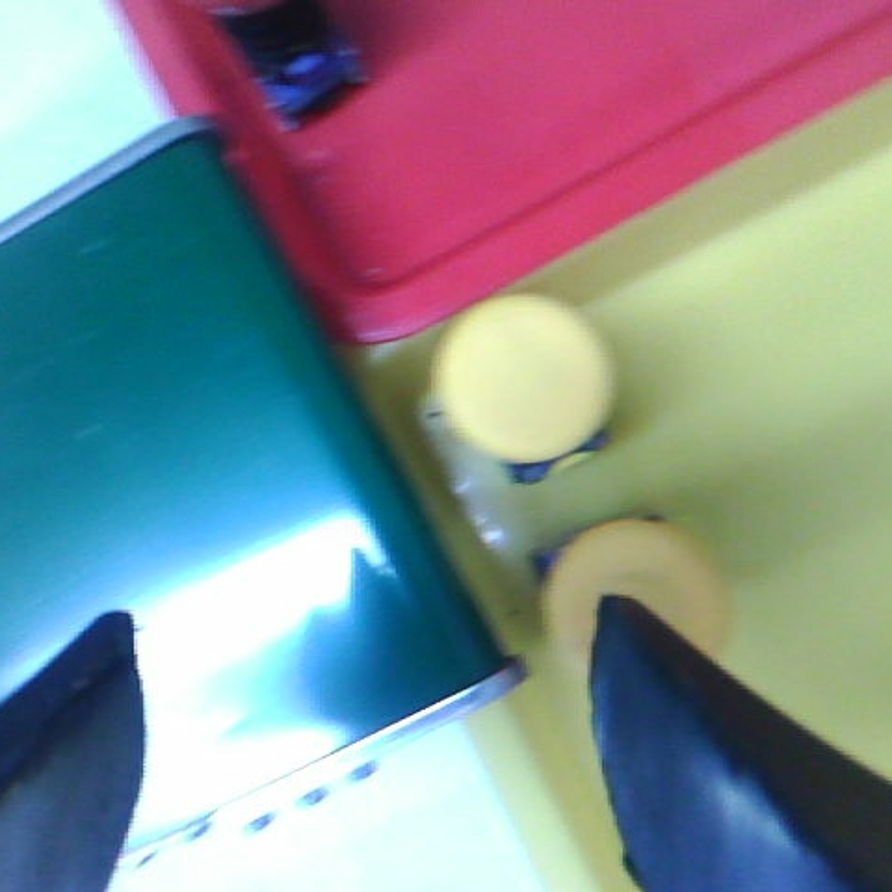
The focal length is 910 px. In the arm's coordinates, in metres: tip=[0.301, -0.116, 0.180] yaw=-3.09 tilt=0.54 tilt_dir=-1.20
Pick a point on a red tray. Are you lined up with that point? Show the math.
Red tray: pixel (511, 129)
Going straight down, the gripper lands at: (461, 625)
Gap right in the picture ~ 0.017 m
Gap up in the picture ~ 0.145 m
Picture right, in the arm's axes = (cos(yaw), sin(yaw)) = (cos(-3.09), sin(-3.09)) = (-0.999, -0.052)
Picture up, in the arm's axes = (-sin(yaw), cos(yaw)) = (0.052, -0.999)
Move = gap right * picture right + gap up * picture up = 0.017 * (-0.999, -0.052) + 0.145 * (0.052, -0.999) = (-0.009, -0.146) m
Target = tip + move = (0.301, -0.116) + (-0.009, -0.146) = (0.292, -0.262) m
Distance to move = sqrt((-0.009)**2 + (-0.146)**2) = 0.146 m
Lined up (within 0.02 m)? 0.146 >= 0.02, so no
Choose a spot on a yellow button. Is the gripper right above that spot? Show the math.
Yellow button: pixel (521, 367)
Going straight down, the gripper lands at: (461, 625)
Gap right in the picture ~ 0.017 m
Gap up in the picture ~ 0.057 m
Picture right, in the arm's axes = (cos(yaw), sin(yaw)) = (cos(-3.09), sin(-3.09)) = (-0.999, -0.052)
Picture up, in the arm's axes = (-sin(yaw), cos(yaw)) = (0.052, -0.999)
Move = gap right * picture right + gap up * picture up = 0.017 * (-0.999, -0.052) + 0.057 * (0.052, -0.999) = (-0.014, -0.058) m
Target = tip + move = (0.301, -0.116) + (-0.014, -0.058) = (0.287, -0.174) m
Distance to move = sqrt((-0.014)**2 + (-0.058)**2) = 0.060 m
Lined up (within 0.02 m)? 0.060 >= 0.02, so no
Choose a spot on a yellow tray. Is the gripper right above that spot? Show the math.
Yellow tray: pixel (777, 311)
Going straight down, the gripper lands at: (461, 625)
Gap right in the picture ~ 0.088 m
Gap up in the picture ~ 0.085 m
Picture right, in the arm's axes = (cos(yaw), sin(yaw)) = (cos(-3.09), sin(-3.09)) = (-0.999, -0.052)
Picture up, in the arm's axes = (-sin(yaw), cos(yaw)) = (0.052, -0.999)
Move = gap right * picture right + gap up * picture up = 0.088 * (-0.999, -0.052) + 0.085 * (0.052, -0.999) = (-0.083, -0.089) m
Target = tip + move = (0.301, -0.116) + (-0.083, -0.089) = (0.218, -0.205) m
Distance to move = sqrt((-0.083)**2 + (-0.089)**2) = 0.122 m
Lined up (within 0.02 m)? 0.122 >= 0.02, so no
